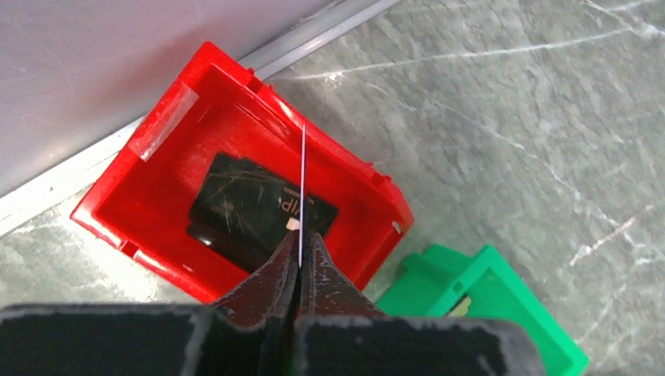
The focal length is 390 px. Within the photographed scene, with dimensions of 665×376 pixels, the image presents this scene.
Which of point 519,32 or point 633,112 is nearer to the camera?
point 519,32

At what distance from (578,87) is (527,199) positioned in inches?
4.40

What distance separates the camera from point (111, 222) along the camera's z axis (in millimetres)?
202

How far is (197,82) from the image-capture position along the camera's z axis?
20.8 cm

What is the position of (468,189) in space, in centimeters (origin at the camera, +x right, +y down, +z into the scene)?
(11.6, 0.2, 33.4)

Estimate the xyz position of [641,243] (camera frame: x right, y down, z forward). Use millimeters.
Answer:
(296, 53, 377)

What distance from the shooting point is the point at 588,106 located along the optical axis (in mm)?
357

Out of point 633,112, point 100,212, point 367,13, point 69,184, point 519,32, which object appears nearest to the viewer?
point 100,212

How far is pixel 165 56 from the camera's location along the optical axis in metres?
0.212

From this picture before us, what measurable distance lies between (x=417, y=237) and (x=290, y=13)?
0.648 feet

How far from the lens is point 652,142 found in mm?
374

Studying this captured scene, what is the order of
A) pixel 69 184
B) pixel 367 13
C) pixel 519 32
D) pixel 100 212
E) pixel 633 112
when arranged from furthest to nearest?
pixel 633 112 > pixel 519 32 > pixel 367 13 > pixel 69 184 > pixel 100 212

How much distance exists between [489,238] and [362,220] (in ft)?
0.402

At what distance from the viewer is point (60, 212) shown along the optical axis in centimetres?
26.7

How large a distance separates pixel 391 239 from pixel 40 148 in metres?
0.229

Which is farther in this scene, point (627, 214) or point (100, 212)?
point (627, 214)

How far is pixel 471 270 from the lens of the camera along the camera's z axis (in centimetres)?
24.9

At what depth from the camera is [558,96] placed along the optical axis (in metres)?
0.349

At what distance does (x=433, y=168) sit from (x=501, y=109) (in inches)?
3.16

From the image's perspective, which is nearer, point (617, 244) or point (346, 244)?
point (346, 244)

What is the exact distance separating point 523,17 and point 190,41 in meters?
0.281

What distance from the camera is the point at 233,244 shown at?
11.17 inches

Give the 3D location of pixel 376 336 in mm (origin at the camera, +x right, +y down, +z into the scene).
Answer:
(4, 12, 32)
